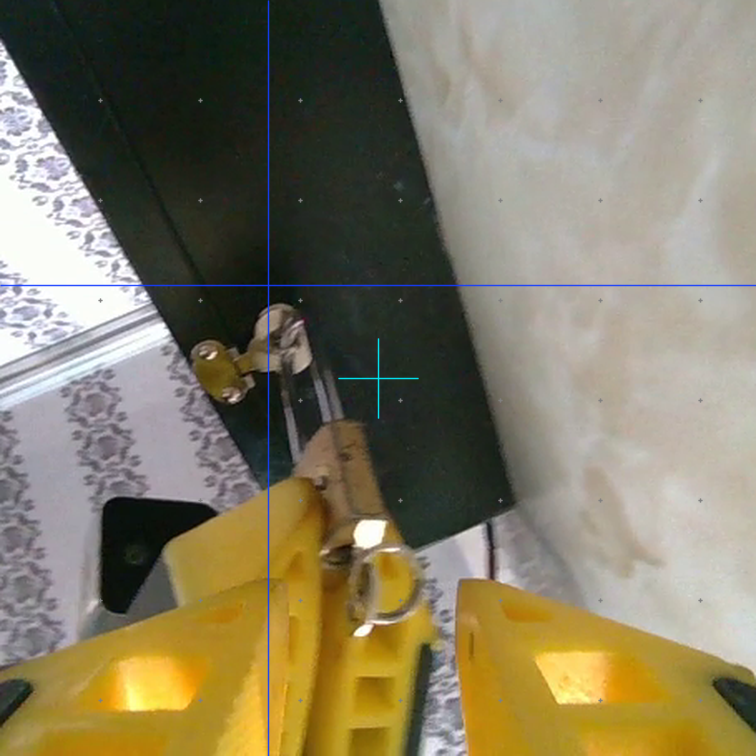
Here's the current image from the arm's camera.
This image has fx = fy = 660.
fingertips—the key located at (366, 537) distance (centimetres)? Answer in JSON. {"value_cm": 4.0}
